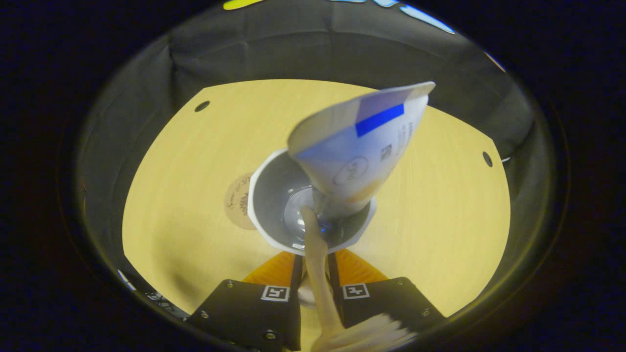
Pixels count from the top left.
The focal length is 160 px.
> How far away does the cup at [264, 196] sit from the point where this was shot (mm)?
around 107mm
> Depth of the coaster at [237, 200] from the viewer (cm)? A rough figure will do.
around 20cm
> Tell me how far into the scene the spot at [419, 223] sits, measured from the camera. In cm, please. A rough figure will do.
around 18cm
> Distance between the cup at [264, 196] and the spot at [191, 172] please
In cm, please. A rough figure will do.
around 22cm
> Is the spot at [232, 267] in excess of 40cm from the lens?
no
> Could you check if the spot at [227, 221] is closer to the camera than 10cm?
no
